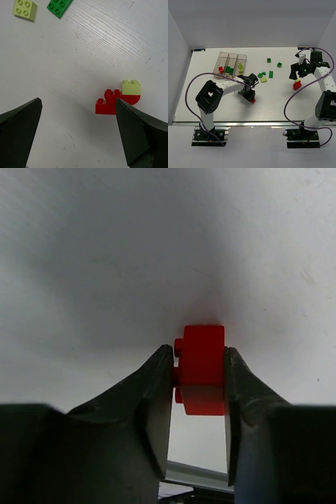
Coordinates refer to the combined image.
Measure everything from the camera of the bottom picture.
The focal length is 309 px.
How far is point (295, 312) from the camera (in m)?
0.149
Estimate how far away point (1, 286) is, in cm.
11.9
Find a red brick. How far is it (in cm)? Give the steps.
Position in the image: (201, 347)
Endpoints: (199, 325), (200, 414)
Span in the image = sqrt((200 - 199)^2 + (414 - 325)^2) = 89 px
Real span: about 4.4 cm
Depth = focal length * real span / span in the image = 309 * 4.4 / 89 = 15.3 cm
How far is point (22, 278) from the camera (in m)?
0.117
